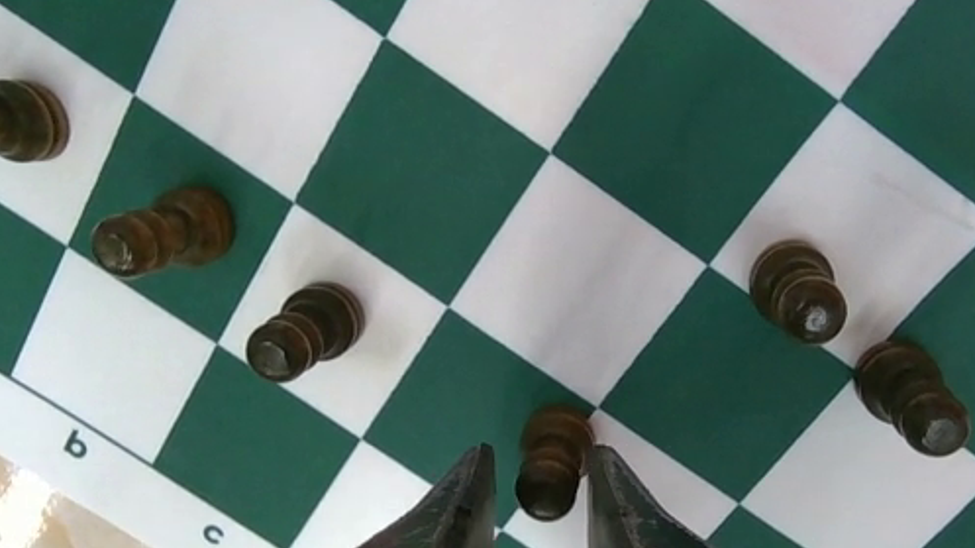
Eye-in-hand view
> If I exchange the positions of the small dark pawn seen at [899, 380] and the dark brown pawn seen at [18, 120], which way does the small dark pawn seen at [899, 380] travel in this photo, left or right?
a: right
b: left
b
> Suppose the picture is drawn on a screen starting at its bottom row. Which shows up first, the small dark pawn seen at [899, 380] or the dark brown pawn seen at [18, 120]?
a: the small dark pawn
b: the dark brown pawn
a
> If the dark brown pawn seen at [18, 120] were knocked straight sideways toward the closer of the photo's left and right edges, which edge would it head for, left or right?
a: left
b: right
a
